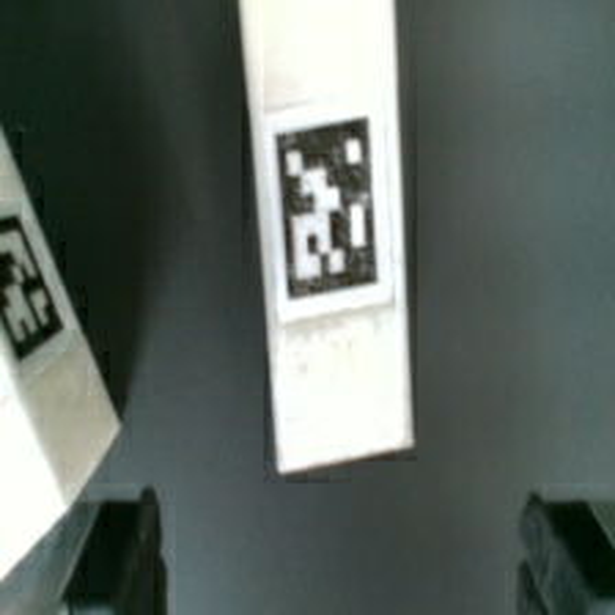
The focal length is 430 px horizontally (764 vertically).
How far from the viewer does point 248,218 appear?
122 millimetres

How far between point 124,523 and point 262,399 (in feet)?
0.180

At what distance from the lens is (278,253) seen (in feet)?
0.304

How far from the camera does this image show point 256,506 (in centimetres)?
13.0

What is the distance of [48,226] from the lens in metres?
0.120

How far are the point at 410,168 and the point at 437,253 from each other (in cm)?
1.6

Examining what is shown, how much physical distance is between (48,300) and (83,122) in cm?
2.8

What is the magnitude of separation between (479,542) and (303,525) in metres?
0.054

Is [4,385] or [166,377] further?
[166,377]

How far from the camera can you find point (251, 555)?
0.132 m

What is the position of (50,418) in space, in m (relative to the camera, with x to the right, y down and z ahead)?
(-0.060, 0.015, 0.100)

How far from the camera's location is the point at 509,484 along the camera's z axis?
0.132 metres

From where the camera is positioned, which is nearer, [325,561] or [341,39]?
[341,39]

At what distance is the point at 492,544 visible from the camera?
13.3 centimetres

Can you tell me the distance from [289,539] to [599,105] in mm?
113

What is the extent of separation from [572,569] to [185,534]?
10.2 centimetres

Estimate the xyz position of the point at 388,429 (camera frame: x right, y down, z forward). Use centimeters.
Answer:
(1.7, 1.6, 9.6)

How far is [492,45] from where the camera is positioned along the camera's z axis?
0.389 feet

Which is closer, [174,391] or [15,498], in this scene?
[15,498]

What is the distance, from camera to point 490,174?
12.2 cm

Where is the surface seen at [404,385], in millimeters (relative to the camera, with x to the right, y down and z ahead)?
(21, 10, 96)
